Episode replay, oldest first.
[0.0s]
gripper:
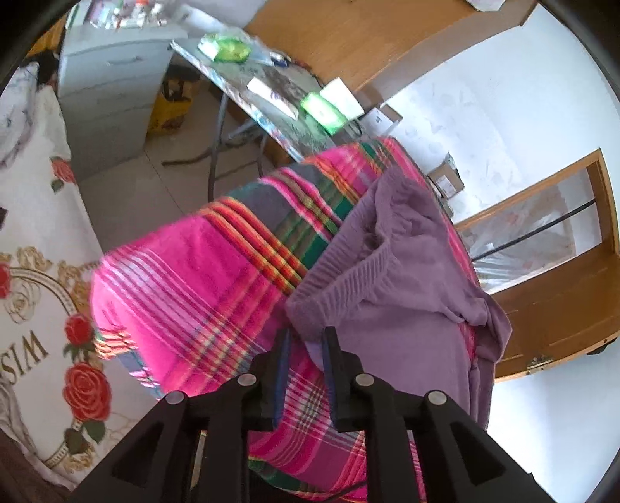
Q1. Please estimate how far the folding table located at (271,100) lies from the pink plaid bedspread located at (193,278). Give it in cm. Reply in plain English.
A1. Straight-line distance, the folding table located at (271,100) to the pink plaid bedspread located at (193,278): 52.6 cm.

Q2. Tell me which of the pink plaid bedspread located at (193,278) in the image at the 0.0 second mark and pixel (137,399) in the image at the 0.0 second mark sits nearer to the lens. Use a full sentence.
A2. Between the pink plaid bedspread located at (193,278) in the image at the 0.0 second mark and pixel (137,399) in the image at the 0.0 second mark, the one that comes first in depth is the pink plaid bedspread located at (193,278) in the image at the 0.0 second mark.

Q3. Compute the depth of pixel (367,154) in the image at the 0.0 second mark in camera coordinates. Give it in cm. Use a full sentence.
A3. Seen from the camera, pixel (367,154) in the image at the 0.0 second mark lies at a depth of 34.7 cm.

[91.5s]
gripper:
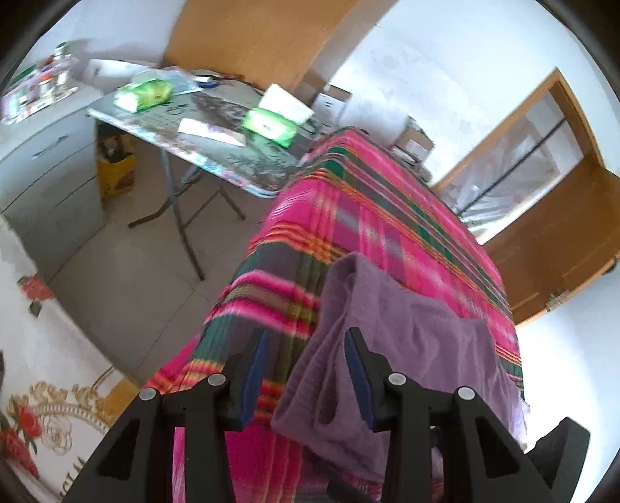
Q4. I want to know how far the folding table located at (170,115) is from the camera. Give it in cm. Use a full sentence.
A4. The folding table located at (170,115) has a depth from the camera of 40.1 cm.

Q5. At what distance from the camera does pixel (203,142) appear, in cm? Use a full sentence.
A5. As far as I can tell, pixel (203,142) is 40.6 cm from the camera.

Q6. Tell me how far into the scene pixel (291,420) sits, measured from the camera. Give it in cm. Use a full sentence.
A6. From the viewpoint of this photo, pixel (291,420) is 11.8 cm away.

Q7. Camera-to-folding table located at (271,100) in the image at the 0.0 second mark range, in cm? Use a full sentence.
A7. Along the camera's viewing axis, the folding table located at (271,100) in the image at the 0.0 second mark is 45.1 cm out.

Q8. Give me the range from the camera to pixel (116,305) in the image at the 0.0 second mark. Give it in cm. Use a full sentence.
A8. The camera sees pixel (116,305) in the image at the 0.0 second mark at a depth of 9.1 cm.

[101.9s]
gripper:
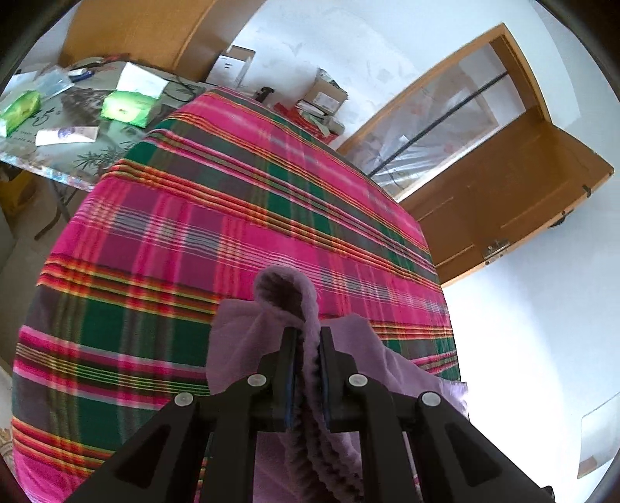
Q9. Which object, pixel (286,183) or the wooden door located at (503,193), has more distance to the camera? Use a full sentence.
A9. Between pixel (286,183) and the wooden door located at (503,193), the greater distance from the camera belongs to the wooden door located at (503,193).

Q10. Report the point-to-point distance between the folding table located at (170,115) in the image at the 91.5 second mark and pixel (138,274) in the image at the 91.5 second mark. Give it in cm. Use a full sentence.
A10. The distance separating the folding table located at (170,115) in the image at the 91.5 second mark and pixel (138,274) in the image at the 91.5 second mark is roughly 58.1 cm.

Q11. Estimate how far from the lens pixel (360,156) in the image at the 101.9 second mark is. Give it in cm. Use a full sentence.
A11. The camera is separated from pixel (360,156) in the image at the 101.9 second mark by 168.9 cm.

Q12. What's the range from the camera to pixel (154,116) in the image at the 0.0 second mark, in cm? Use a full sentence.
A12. Pixel (154,116) in the image at the 0.0 second mark lies at roughly 68.3 cm from the camera.

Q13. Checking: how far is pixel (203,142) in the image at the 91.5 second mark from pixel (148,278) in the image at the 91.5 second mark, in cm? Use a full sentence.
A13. Measured point to point, pixel (203,142) in the image at the 91.5 second mark and pixel (148,278) in the image at the 91.5 second mark are 57.7 cm apart.

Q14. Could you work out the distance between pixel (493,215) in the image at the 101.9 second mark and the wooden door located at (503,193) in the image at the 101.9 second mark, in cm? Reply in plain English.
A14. Straight-line distance, pixel (493,215) in the image at the 101.9 second mark to the wooden door located at (503,193) in the image at the 101.9 second mark: 18.9 cm.

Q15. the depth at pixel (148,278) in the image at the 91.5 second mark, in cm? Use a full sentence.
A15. Looking through the camera, pixel (148,278) in the image at the 91.5 second mark is about 74.3 cm away.

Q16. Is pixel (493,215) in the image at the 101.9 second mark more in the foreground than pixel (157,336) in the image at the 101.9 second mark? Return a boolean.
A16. False

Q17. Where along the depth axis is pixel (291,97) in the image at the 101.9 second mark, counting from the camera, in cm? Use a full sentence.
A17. The camera sees pixel (291,97) in the image at the 101.9 second mark at a depth of 109.6 cm.

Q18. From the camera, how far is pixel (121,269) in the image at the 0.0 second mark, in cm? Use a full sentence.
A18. The camera sees pixel (121,269) in the image at the 0.0 second mark at a depth of 9.8 cm.

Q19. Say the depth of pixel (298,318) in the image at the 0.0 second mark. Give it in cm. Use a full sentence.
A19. In camera coordinates, pixel (298,318) in the image at the 0.0 second mark has a depth of 14.4 cm.

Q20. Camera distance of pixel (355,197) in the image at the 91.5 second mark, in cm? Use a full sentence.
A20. Pixel (355,197) in the image at the 91.5 second mark has a depth from the camera of 31.2 cm.

